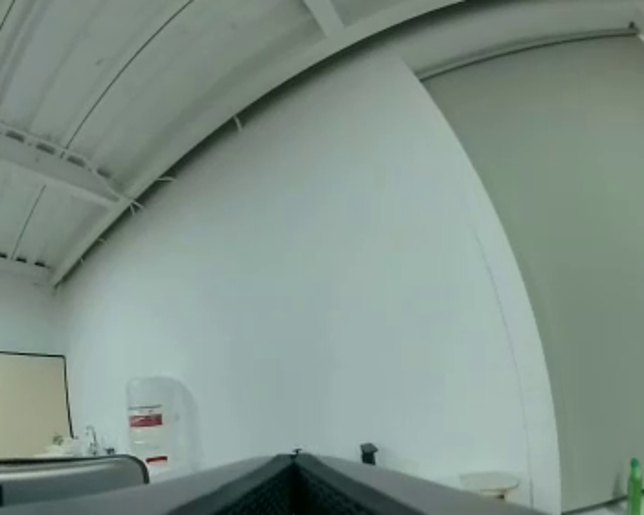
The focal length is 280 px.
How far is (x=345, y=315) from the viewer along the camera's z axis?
1013mm

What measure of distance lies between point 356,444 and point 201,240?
132.6 cm

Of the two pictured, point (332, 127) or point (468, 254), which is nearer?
point (468, 254)

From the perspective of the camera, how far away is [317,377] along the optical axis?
3.197 ft

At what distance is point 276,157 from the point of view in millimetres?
1456

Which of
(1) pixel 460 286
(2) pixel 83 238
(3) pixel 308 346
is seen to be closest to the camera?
(1) pixel 460 286

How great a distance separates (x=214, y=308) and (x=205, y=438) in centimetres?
67.2

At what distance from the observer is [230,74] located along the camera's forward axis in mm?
1532

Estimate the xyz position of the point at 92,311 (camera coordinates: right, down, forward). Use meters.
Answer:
(-2.143, 0.432, 2.054)

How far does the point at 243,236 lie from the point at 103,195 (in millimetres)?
1436

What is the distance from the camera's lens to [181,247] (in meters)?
1.61

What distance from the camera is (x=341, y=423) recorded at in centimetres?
87.7

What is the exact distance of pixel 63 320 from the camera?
245.7 centimetres

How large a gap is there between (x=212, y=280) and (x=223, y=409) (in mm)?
664

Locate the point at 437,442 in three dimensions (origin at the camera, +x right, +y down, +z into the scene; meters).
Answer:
(0.384, 0.566, 0.734)

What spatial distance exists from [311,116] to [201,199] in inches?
32.40

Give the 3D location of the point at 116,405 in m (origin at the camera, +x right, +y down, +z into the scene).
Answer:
(-1.500, 1.041, 1.504)

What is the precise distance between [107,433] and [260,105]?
8.667 feet

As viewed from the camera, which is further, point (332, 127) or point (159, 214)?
point (159, 214)

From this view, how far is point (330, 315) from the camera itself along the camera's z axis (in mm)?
1038

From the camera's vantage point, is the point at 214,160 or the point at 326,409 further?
the point at 214,160

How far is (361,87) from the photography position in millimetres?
1357

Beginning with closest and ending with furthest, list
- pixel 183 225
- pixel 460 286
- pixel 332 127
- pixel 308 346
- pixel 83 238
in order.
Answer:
pixel 460 286 < pixel 308 346 < pixel 332 127 < pixel 183 225 < pixel 83 238
